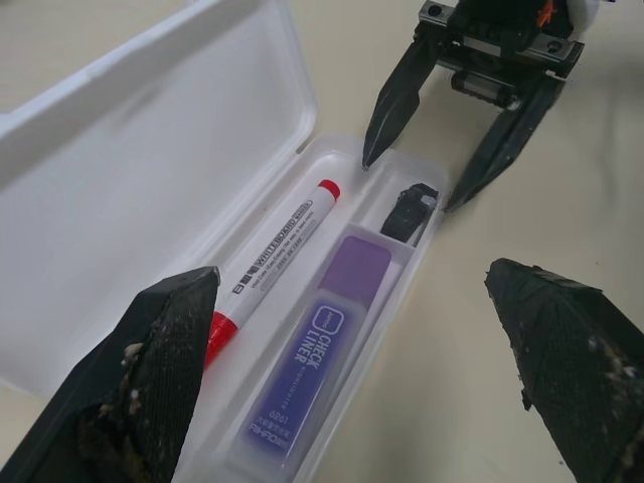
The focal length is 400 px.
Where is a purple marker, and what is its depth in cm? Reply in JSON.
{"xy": [278, 432], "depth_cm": 15.5}
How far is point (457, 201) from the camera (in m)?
0.197
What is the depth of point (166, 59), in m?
0.156
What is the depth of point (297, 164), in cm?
23.4
